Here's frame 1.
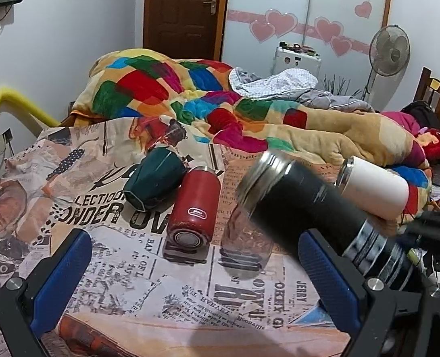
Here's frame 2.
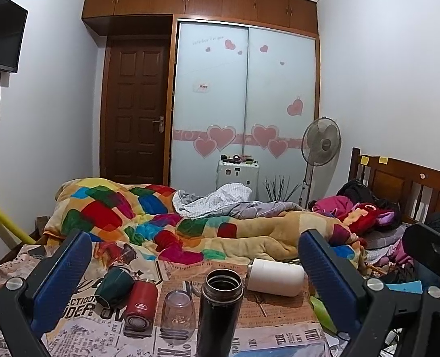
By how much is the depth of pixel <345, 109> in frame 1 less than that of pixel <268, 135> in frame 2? 1.649 meters
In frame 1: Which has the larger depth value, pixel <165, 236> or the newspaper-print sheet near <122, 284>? Pixel <165, 236>
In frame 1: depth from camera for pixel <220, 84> 1.048 meters
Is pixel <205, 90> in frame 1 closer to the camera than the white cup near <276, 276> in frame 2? No
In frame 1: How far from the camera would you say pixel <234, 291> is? 0.287 meters
